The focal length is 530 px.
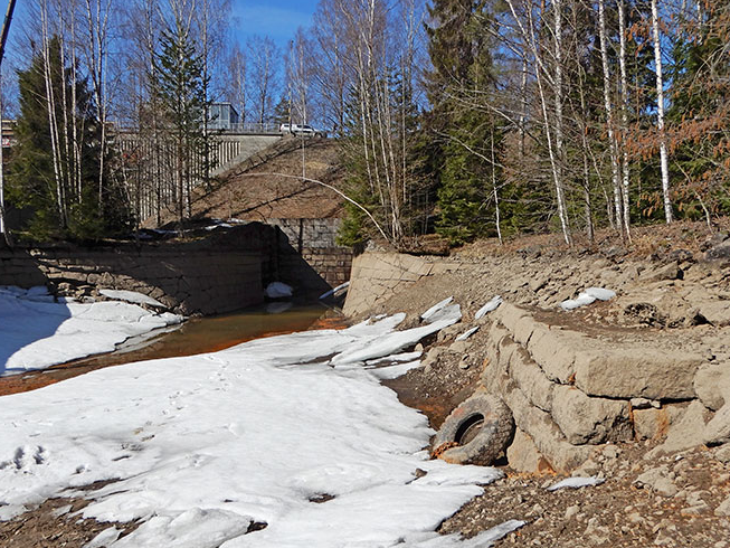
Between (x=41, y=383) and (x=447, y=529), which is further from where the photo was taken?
(x=41, y=383)

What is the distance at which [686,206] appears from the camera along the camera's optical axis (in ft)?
33.4

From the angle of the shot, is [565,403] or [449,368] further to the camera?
[449,368]

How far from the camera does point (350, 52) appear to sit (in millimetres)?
17377

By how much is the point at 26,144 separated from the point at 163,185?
22.3 ft

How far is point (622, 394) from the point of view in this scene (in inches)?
136

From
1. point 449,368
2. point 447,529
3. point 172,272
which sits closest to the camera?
point 447,529

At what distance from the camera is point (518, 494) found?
3.16m

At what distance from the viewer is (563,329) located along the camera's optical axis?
15.5 ft

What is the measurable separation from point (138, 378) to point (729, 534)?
24.2 ft

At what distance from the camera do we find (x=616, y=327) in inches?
186

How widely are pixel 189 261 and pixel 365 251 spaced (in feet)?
18.8

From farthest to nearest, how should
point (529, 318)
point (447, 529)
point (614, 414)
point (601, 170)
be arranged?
point (601, 170), point (529, 318), point (614, 414), point (447, 529)

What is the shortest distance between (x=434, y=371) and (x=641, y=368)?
396cm

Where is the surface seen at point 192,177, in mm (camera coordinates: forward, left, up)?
(23027, 7403, 4141)

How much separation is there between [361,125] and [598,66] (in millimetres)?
8487

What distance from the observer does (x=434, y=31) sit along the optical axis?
2232 cm

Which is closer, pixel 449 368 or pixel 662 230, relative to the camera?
pixel 449 368

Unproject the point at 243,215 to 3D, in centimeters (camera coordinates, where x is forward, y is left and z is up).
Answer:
(2627, 599, 287)

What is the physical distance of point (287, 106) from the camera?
45192mm

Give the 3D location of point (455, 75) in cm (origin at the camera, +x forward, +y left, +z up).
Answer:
(1922, -322, 703)

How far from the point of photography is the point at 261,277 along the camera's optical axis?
69.5 ft

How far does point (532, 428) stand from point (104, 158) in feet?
57.7
